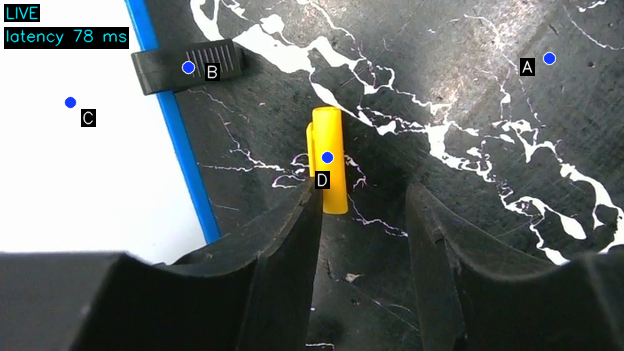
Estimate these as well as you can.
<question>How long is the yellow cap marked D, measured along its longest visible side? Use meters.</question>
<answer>Around 0.042 meters</answer>
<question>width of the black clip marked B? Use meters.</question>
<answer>Around 0.013 meters</answer>
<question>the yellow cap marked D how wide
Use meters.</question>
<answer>Around 0.015 meters</answer>
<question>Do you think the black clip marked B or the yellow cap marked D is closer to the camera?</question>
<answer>The black clip</answer>
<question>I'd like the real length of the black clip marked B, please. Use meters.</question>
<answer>Around 0.034 meters</answer>
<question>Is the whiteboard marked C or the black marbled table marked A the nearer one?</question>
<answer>The whiteboard</answer>
